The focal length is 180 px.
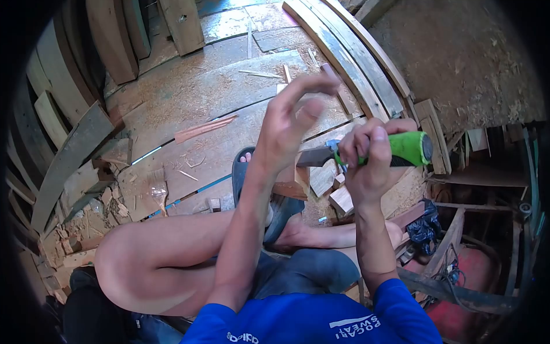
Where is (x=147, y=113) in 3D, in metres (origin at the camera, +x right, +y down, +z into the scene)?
(-0.439, -0.200, 0.473)

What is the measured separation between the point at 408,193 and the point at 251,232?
82.4 centimetres

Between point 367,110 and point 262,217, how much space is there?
666 millimetres

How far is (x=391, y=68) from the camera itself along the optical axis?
0.596 metres

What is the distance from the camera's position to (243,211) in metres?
0.232

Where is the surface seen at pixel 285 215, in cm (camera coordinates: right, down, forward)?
(3.0, 12.2, 49.2)

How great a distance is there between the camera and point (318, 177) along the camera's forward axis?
0.607 metres

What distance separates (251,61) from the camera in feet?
1.844

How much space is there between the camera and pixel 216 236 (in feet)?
1.004

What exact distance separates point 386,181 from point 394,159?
0.027 meters

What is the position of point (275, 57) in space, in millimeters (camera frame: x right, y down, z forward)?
(-1, -438, 582)

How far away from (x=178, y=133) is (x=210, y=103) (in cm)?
14.4

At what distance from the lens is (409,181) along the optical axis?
697mm

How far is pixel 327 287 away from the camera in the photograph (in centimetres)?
41.5

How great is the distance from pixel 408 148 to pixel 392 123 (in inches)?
1.34

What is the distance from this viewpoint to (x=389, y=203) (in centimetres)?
64.4

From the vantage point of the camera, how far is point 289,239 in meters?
0.518
